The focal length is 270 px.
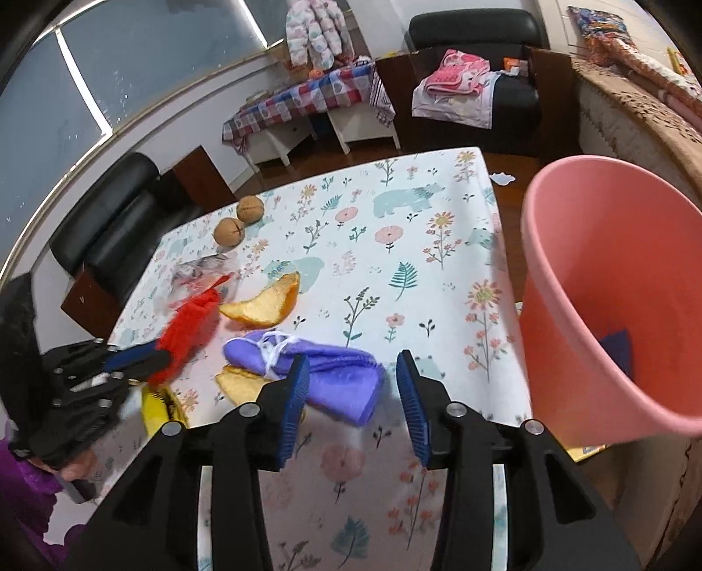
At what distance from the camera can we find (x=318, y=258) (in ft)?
0.74

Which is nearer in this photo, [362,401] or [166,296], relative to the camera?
[362,401]

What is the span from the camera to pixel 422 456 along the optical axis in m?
0.07

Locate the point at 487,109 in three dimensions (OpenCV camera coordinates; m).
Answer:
(0.567, -0.755, 0.843)

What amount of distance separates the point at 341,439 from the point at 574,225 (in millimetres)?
250

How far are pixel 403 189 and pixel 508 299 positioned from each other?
15.1cm

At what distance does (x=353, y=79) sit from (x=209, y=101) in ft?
3.86

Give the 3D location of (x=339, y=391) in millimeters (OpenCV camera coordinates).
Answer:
(-6, 51, 130)

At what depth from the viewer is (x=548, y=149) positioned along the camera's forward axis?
854mm

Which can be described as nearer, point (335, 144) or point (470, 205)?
point (470, 205)

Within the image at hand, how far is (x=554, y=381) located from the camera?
0.12 m

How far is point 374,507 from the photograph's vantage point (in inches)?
3.90

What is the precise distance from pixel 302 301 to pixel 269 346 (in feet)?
0.19

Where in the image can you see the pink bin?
(614, 299)

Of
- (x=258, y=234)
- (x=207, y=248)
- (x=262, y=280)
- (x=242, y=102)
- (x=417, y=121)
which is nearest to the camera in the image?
(x=262, y=280)

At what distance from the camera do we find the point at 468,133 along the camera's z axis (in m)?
1.02

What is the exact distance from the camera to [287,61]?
1.25 m

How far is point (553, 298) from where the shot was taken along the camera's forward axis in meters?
0.10
